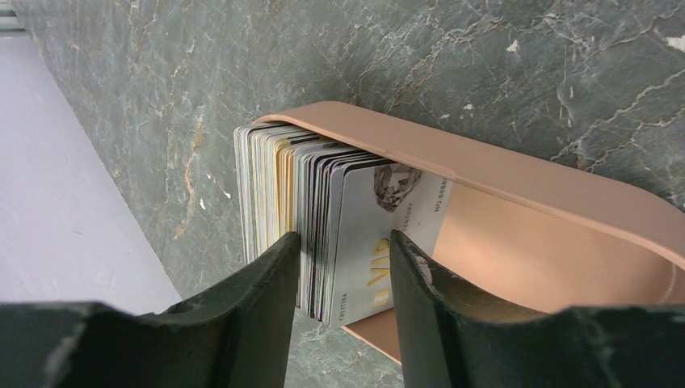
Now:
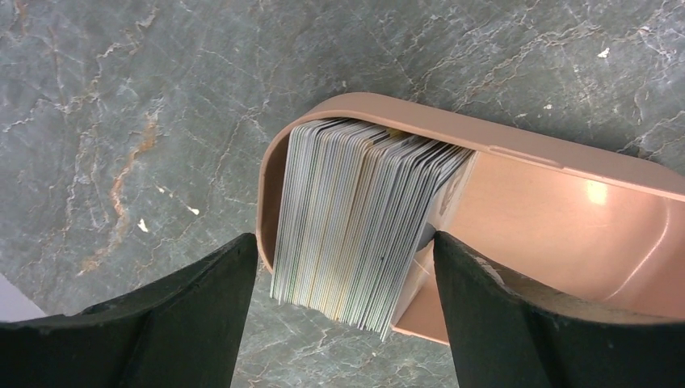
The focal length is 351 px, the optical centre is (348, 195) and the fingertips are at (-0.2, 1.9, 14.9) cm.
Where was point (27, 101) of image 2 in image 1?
[144, 109]
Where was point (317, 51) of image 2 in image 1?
[283, 63]
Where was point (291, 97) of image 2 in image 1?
[272, 102]
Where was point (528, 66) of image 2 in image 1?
[441, 65]
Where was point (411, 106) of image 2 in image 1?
[342, 108]
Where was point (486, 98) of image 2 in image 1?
[410, 99]
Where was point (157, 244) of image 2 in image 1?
[210, 220]
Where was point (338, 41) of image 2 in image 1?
[294, 54]
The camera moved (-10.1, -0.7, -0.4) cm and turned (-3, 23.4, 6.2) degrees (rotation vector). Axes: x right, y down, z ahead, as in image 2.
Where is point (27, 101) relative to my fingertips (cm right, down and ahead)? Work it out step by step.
In image 1: (144, 109)
Lens distortion: small
Corrected for the turn = (144, 109) rotated by (3, -23.4, -6.2) degrees = (-151, 88)
Parallax in x = -151 - 27 = -178 px
Pixels from centre = -151 - 348 = -499 px
Depth = (focal length * move right - pixels from centre * move ahead) / parallax = (351 * (-10.1) - (-499) * (-0.4)) / (-178) = (-3545.1 - 199.6) / (-178) = -3744.7 / (-178) = 21.0 cm
Right of the camera ~ -19.4 cm
Down from the camera ~ -5.7 cm
Offset = (right, down, depth) - fingertips = (-19.4, -5.7, 21.0) - (-0.2, 1.9, 14.9) = (-19.2, -7.6, 6.1) cm
Between the fingers? no
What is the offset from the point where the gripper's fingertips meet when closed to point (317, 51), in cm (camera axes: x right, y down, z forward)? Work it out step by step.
In image 1: (283, 63)
Lens distortion: small
Corrected for the turn = (283, 63) rotated by (3, -23.4, -6.2) degrees = (89, 31)
Parallax in x = 89 - 317 = -228 px
Pixels from centre = 89 - 348 = -259 px
Depth = (focal length * move right - pixels from centre * move ahead) / parallax = (351 * (-10.1) - (-259) * (-0.4)) / (-228) = (-3545.1 - 103.6) / (-228) = -3648.7 / (-228) = 16.0 cm
Right of the camera = (x - centre x) * depth / focal length = (317 - 348) * 16.0 / 351 = -1.4 cm
Down from the camera = (y - centre y) * depth / focal length = (51 - 195) * 16.0 / 351 = -6.6 cm
Offset = (right, down, depth) - fingertips = (-1.4, -6.6, 16.0) - (-0.2, 1.9, 14.9) = (-1.2, -8.5, 1.1) cm
Between the fingers? no
